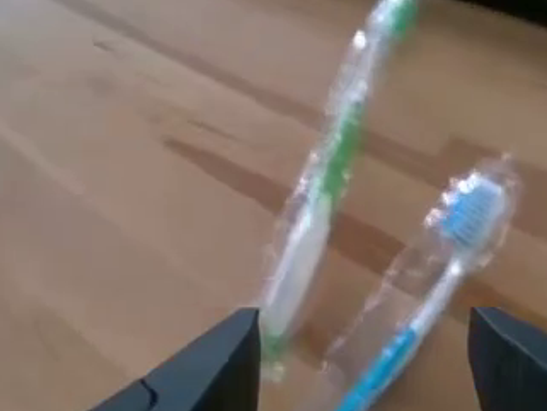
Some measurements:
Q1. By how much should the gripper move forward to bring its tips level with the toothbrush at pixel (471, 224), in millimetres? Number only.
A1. 106

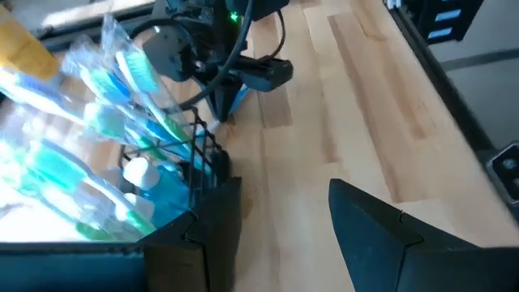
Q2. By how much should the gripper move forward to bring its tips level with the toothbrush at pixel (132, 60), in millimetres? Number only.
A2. 60

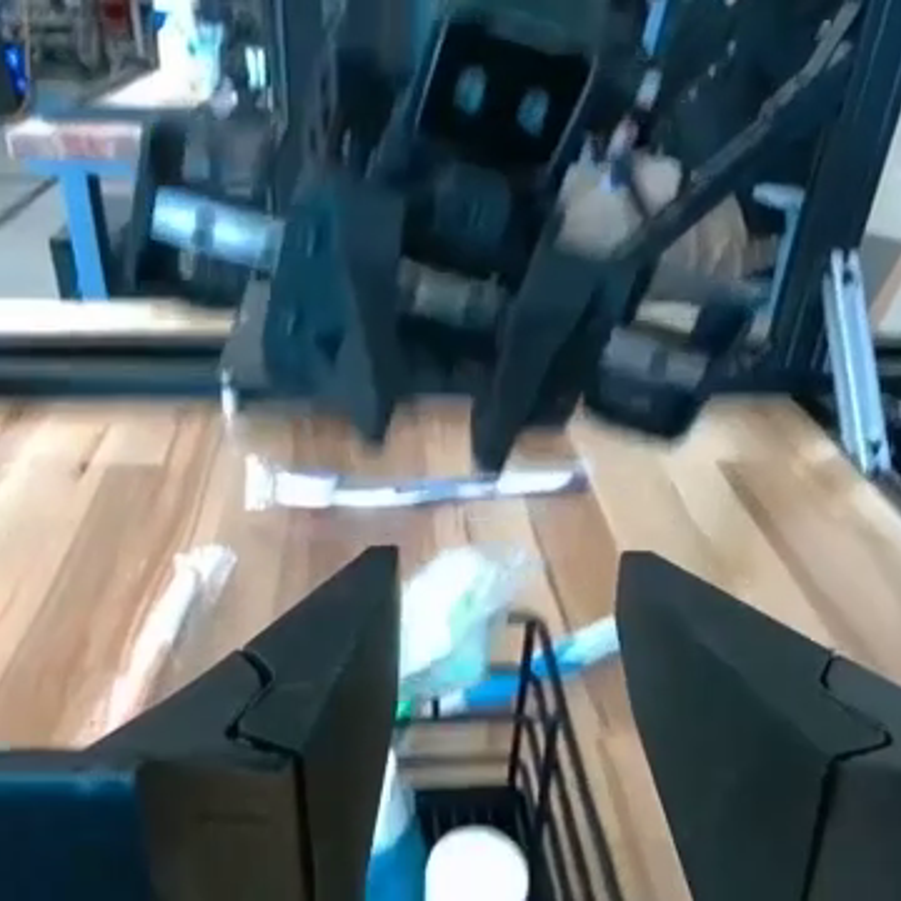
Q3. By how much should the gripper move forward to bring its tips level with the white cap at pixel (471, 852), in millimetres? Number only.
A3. 43

